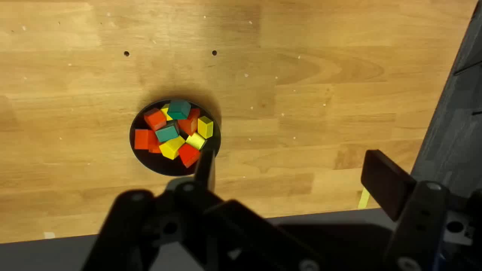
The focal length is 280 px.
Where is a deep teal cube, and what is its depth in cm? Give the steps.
Pixel: (179, 106)
Endpoints: (169, 107), (189, 112)
Size in pixels = √((189 - 169)² + (112 - 107)²) = 21 px
True size ≈ 4.0 cm
Depth = focal length · true size / size in pixels = 280 · 4.0 / 21 = 53.3 cm
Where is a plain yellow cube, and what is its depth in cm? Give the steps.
Pixel: (205, 122)
Endpoints: (205, 116), (205, 138)
Size in pixels = 138 - 116 = 22 px
True size ≈ 4.4 cm
Depth = focal length · true size / size in pixels = 280 · 4.4 / 22 = 56.0 cm
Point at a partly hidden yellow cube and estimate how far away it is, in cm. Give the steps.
Pixel: (170, 148)
Endpoints: (162, 154), (185, 141)
Size in pixels = √((185 - 162)² + (154 - 141)²) = 26 px
True size ≈ 5.4 cm
Depth = focal length · true size / size in pixels = 280 · 5.4 / 26 = 58.2 cm
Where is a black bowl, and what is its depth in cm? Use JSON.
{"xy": [168, 166], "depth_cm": 58.2}
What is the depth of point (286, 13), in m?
0.508
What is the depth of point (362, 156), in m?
0.693
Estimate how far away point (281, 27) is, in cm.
51.9
